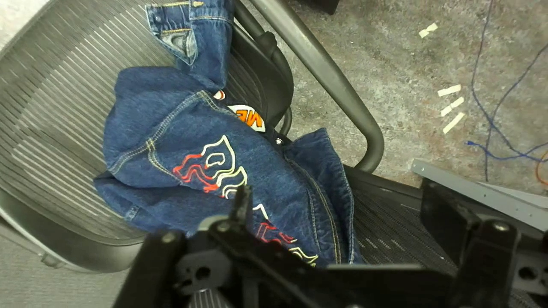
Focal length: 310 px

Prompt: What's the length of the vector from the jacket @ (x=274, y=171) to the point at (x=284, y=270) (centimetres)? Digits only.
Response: 28.3

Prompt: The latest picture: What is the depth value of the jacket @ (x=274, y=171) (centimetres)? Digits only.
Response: 36.8

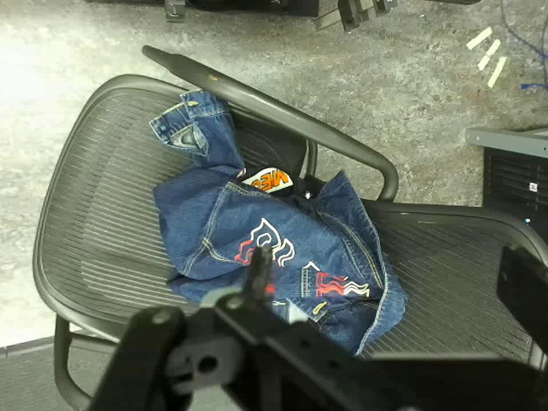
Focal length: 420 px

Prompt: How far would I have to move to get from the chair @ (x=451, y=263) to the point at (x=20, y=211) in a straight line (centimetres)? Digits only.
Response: 113.6

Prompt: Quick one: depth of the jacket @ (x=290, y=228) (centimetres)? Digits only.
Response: 61.6

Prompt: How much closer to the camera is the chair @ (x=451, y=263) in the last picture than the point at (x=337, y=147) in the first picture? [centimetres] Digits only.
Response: 62.0

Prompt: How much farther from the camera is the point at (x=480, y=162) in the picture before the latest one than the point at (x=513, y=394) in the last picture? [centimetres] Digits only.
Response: 128.2

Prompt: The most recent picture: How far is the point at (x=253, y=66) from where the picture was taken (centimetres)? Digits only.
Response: 121.1

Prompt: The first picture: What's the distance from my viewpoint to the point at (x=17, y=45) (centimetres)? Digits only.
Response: 53.2

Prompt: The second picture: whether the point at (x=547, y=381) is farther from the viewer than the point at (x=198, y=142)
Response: Nope

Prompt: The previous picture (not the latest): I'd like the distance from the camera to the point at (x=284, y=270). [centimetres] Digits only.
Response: 8.5

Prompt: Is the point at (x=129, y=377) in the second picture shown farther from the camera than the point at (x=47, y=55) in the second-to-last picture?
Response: Nope

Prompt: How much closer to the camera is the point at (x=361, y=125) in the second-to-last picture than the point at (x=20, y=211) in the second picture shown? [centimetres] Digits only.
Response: 76.5

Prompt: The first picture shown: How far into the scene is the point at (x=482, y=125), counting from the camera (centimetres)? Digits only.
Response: 131.1

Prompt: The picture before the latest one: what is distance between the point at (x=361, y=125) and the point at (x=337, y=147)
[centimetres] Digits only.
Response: 74.5

